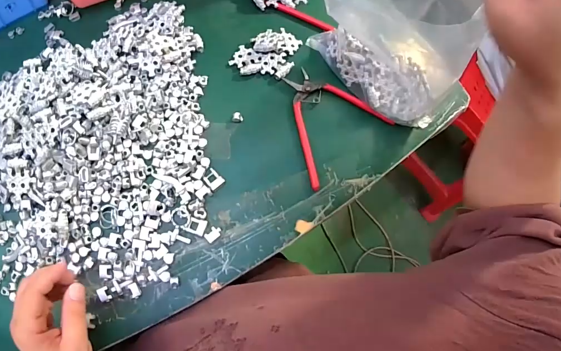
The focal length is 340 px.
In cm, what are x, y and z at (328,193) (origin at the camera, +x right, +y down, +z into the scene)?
(5.4, 2.0, 38.1)

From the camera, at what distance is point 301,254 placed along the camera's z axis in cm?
110.6

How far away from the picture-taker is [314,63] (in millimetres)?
432

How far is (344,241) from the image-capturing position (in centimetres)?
112.2

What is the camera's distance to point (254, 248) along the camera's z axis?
0.347 metres

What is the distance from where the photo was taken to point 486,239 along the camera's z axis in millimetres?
234

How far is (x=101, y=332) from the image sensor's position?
0.286 metres

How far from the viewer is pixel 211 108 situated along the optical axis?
0.379 m

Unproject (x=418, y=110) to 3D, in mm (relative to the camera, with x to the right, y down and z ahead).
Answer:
(169, -75, 385)

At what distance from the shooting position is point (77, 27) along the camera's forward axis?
1.233 feet

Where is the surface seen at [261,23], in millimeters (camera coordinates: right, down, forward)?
(-21, -207, 435)

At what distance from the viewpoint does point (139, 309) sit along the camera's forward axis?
11.90 inches
